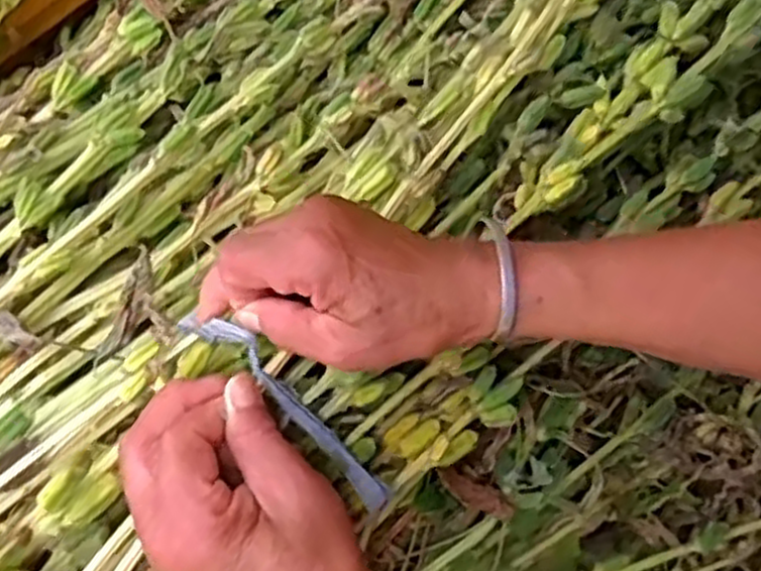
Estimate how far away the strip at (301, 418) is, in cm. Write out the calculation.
Endpoints: (193, 313), (387, 500)
Actual size ≈ 12.8 cm
Apparent size = √((387 − 193)² + (500 − 313)²) = 269 px
Focal length ≈ 800 px
Distance = focal length × actual size / apparent size = 800 × 12.8 / 269 = 38.1 cm
